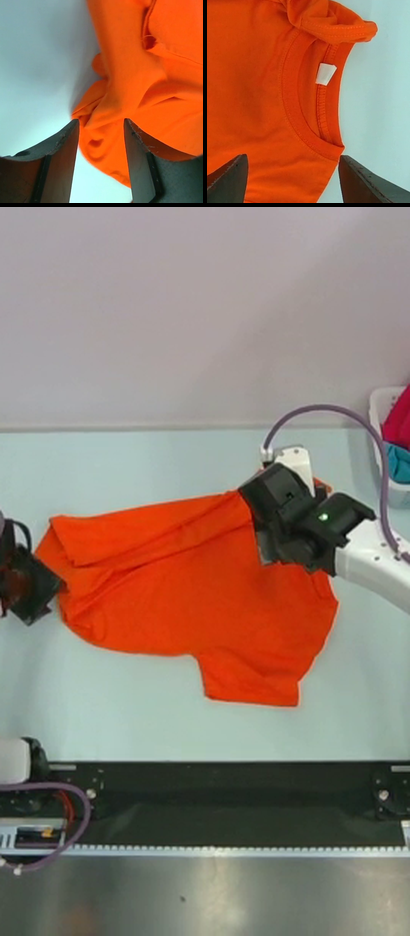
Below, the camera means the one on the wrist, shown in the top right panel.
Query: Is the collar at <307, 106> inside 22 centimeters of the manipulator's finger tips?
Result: yes
